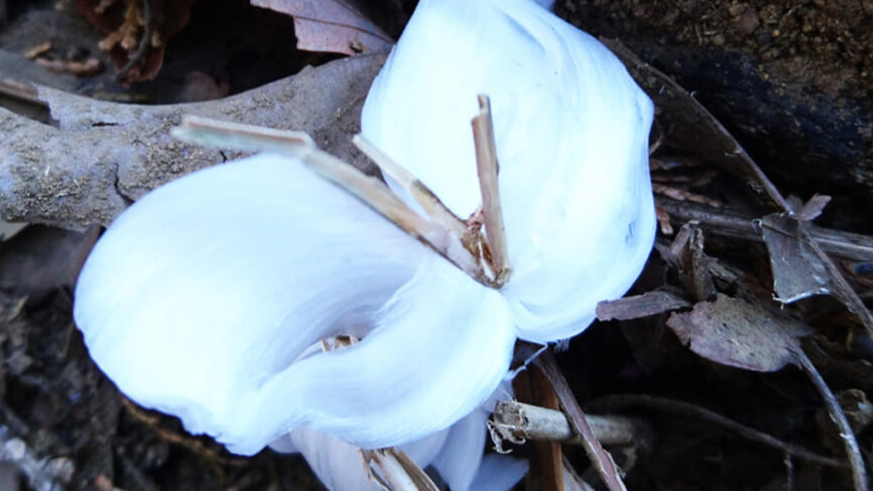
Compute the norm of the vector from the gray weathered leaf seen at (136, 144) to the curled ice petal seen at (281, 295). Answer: about 2 inches
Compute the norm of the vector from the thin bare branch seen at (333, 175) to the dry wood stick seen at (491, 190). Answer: about 1 inch
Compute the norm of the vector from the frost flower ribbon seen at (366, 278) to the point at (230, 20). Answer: about 4 inches
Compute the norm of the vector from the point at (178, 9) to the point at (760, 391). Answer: about 5 inches
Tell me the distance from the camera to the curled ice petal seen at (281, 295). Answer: about 5 inches
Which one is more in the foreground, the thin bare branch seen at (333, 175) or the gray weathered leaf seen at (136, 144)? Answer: the thin bare branch
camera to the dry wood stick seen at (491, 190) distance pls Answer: about 5 inches
